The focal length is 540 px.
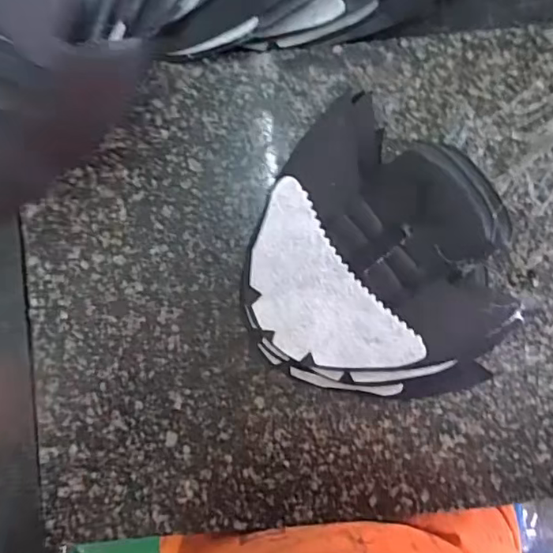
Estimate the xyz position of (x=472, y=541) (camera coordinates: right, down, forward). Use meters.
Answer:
(0.148, 0.201, 0.412)

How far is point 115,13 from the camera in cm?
37.3

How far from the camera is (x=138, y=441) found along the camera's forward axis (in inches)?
15.27

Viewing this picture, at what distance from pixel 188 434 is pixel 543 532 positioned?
2.070 feet

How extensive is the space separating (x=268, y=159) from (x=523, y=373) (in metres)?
0.241

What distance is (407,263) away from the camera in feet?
1.227

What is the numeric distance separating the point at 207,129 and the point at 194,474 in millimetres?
248

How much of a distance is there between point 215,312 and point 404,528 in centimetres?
19.6

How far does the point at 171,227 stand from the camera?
393 mm

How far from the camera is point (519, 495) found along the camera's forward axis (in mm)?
393

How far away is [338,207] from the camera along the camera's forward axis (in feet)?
1.225

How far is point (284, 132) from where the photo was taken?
39.4cm

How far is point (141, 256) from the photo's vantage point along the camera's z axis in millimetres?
392

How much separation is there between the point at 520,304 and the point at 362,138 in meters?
0.164

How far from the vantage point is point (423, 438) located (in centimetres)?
39.2

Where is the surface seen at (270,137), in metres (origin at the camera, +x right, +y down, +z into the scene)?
(-0.004, -0.101, 0.394)

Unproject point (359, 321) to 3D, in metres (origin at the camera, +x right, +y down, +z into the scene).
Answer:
(0.057, 0.031, 0.375)

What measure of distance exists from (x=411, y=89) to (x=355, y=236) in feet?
0.389
